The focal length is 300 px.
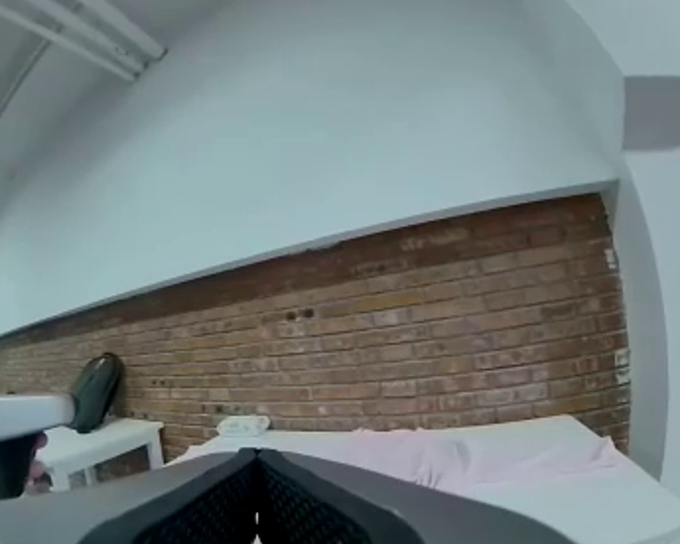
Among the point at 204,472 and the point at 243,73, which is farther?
the point at 243,73

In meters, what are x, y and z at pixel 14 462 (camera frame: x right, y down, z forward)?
(-0.209, 0.126, 0.096)

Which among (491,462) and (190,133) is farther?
(190,133)

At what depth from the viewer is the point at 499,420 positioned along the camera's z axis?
54.7 cm

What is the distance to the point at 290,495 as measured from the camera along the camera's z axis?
0.08m

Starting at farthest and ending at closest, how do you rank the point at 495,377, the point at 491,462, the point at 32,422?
the point at 495,377 → the point at 491,462 → the point at 32,422

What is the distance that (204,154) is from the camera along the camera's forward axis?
2.013 feet

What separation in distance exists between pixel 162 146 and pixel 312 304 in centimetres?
53.8

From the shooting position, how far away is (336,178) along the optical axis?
0.59 metres

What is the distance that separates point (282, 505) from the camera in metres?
0.08

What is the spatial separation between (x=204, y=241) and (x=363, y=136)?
39.5 cm

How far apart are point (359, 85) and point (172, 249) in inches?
21.24

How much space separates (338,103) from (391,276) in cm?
37.1

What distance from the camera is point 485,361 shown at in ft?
1.83

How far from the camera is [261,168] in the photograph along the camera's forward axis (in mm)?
602

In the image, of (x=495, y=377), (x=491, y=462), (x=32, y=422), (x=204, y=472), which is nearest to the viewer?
(x=204, y=472)

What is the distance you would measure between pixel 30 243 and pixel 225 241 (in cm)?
76.8

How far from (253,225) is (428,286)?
0.36 meters

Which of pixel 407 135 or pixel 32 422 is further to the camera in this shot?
pixel 407 135

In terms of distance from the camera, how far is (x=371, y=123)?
0.59 m

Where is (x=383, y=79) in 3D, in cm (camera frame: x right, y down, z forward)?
(10.6, -39.8, 59.4)

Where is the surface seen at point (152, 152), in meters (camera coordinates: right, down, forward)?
(-0.451, -0.319, 0.633)

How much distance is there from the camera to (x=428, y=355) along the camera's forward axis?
1.848ft
